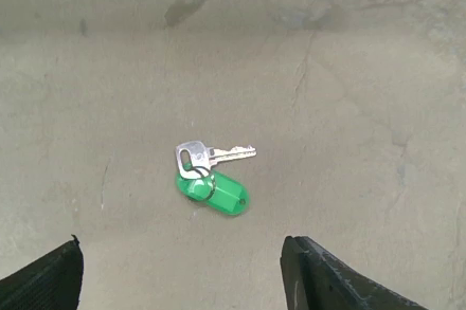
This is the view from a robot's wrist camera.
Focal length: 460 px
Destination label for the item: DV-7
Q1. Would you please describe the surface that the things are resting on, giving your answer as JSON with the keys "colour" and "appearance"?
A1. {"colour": "greyish beige", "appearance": "flat, with faint cracks and marks"}

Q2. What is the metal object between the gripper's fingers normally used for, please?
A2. Opening a lock

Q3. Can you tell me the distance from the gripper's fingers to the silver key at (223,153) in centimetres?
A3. 15.3

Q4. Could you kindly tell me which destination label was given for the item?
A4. The destination label given for the item is DV-7.

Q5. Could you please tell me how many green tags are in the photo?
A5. There is one green tag in the photo.

